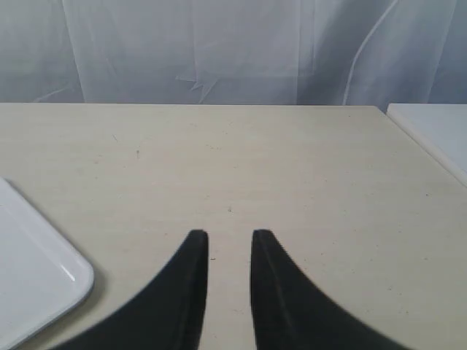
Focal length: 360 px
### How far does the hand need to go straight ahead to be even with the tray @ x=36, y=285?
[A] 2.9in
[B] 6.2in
B

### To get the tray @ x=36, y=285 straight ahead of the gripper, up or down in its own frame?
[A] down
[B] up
A

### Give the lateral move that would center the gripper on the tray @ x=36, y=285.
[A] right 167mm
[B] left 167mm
B

